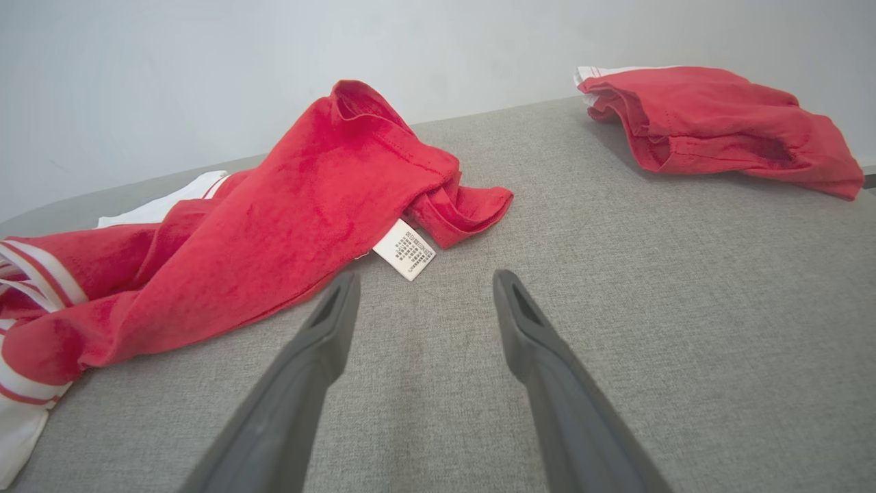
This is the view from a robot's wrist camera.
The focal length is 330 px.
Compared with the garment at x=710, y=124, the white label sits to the left in the photo.
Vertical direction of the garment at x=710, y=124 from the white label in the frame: up
